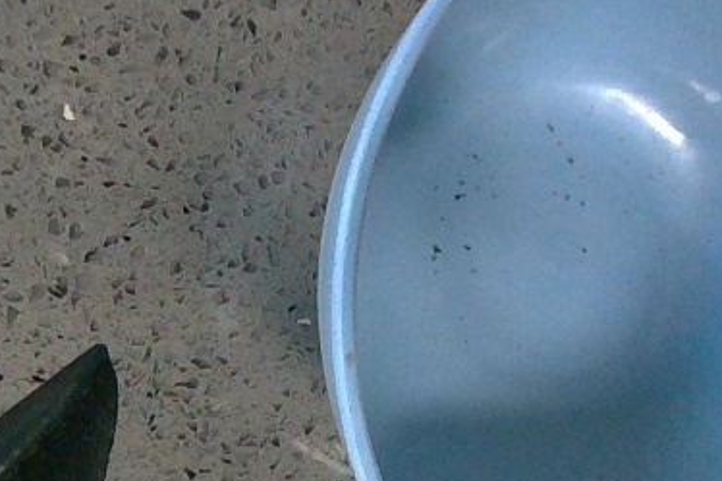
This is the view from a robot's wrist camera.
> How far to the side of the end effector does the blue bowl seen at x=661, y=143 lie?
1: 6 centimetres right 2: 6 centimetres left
1
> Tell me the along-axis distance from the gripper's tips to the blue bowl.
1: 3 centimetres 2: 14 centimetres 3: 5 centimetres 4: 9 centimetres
4
